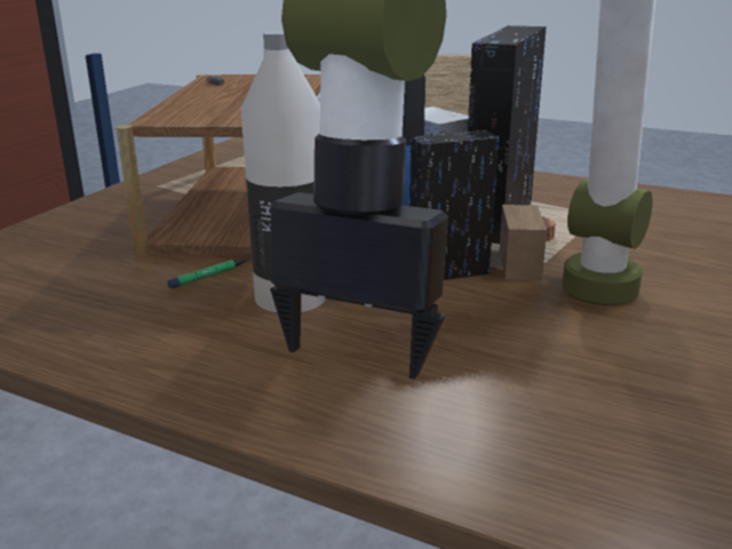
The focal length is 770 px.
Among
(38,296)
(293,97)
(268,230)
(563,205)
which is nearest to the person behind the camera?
(293,97)

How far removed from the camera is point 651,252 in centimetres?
106.0

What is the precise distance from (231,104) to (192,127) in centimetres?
13.5

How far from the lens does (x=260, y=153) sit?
2.715 feet

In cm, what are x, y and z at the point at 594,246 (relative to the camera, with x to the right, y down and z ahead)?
(26.5, -3.3, 91.0)

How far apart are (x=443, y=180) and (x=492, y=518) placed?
0.446 m

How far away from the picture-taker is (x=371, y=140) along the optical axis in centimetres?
46.4

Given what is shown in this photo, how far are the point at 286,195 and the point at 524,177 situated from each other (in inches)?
17.93

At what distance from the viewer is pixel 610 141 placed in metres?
0.843

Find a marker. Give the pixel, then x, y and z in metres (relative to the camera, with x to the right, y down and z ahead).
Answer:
(204, 273), at (-0.208, -0.001, 0.985)

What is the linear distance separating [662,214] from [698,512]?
26.93 inches

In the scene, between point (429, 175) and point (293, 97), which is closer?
point (293, 97)

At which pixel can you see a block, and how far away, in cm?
(523,241), 95.9 cm

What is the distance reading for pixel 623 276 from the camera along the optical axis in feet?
2.974

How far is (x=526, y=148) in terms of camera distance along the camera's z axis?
3.736ft

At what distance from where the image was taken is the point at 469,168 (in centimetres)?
92.7

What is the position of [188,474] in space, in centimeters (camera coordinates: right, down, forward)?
(-46.4, 52.1, 199.5)

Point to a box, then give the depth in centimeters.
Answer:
[508, 108], 100.8 centimeters

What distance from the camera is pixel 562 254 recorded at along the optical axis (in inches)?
41.54

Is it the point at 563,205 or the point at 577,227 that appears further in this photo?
the point at 563,205
